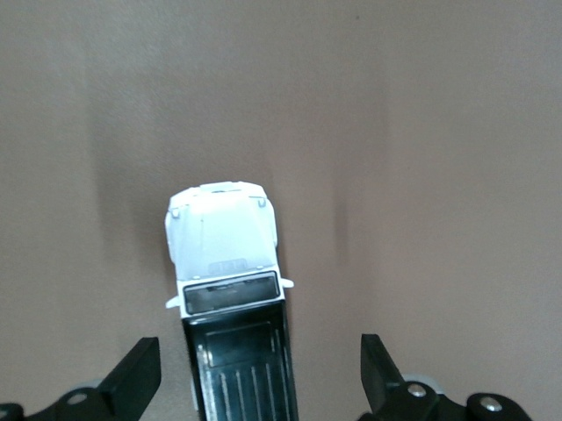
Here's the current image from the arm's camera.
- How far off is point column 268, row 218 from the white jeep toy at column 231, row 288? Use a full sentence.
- The segment joining the white jeep toy at column 231, row 288 and point column 268, row 218 has a length of 1.5 inches.
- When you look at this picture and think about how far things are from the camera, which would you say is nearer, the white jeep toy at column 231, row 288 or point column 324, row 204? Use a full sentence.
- Looking at the white jeep toy at column 231, row 288 and point column 324, row 204, what sits nearer the lens is the white jeep toy at column 231, row 288.
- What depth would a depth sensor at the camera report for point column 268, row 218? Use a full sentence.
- The distance from the camera to point column 268, row 218 is 6.4 inches.
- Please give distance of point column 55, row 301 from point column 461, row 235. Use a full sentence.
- Measured point to point, point column 55, row 301 and point column 461, row 235 are 9.3 inches apart.
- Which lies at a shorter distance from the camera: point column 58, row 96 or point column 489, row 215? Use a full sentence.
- Between point column 58, row 96 and point column 489, row 215, the one closer to the camera is point column 58, row 96.
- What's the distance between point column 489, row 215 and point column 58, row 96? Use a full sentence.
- The Euclidean distance from point column 489, row 215 to point column 58, row 96 measures 10.1 inches.
